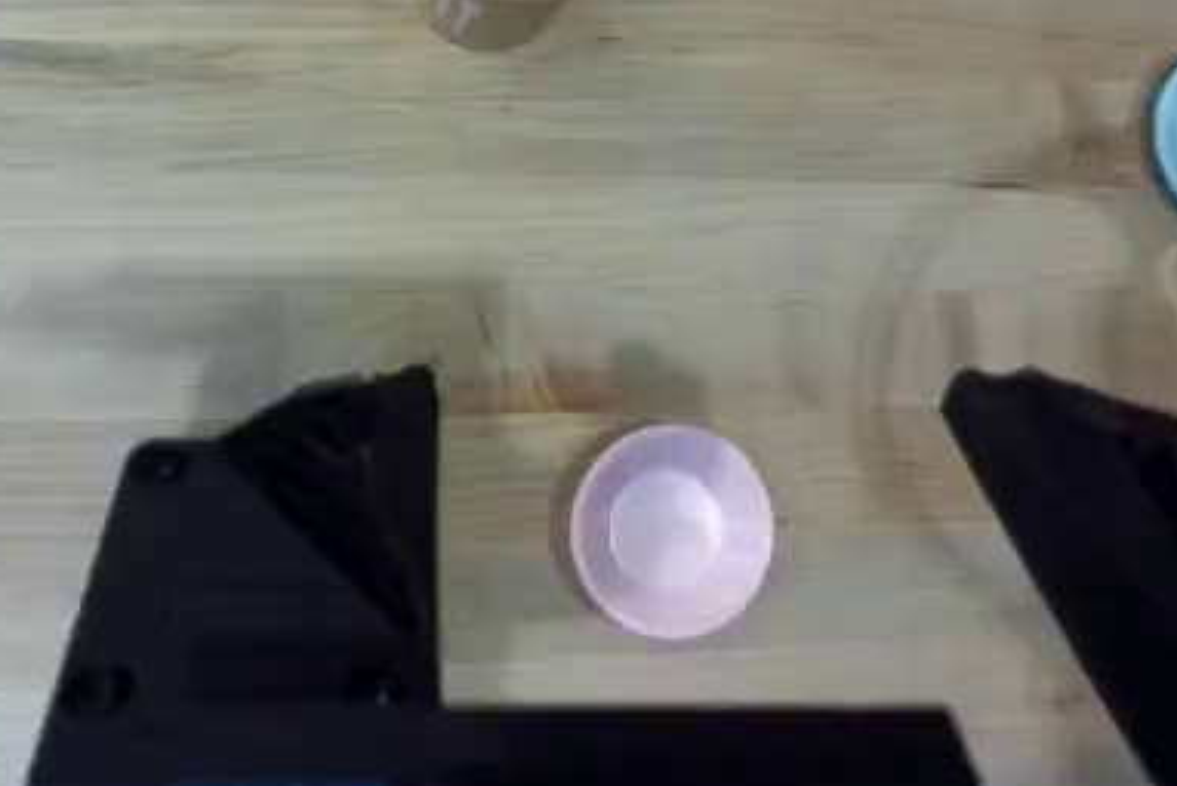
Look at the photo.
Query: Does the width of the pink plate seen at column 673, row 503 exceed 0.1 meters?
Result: No
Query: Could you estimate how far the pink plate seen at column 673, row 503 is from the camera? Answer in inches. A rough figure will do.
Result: 17 inches
